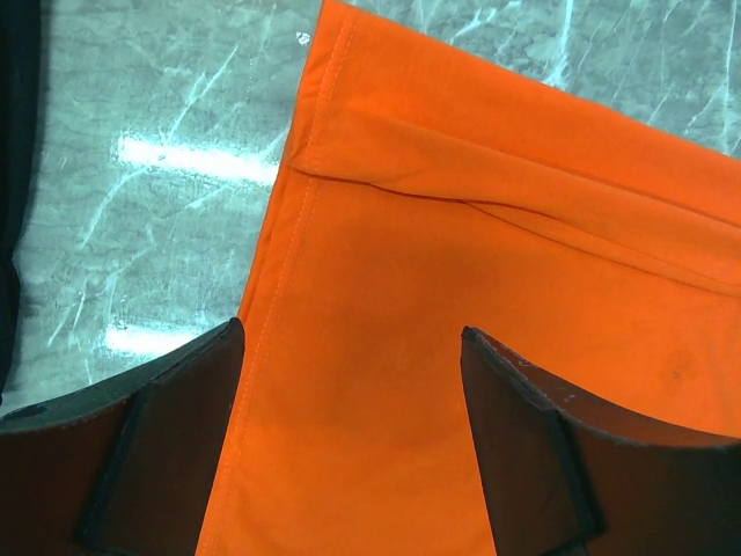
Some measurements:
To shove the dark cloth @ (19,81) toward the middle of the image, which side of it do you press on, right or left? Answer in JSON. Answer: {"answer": "left"}
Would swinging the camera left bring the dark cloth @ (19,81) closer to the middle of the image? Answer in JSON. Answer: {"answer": "yes"}
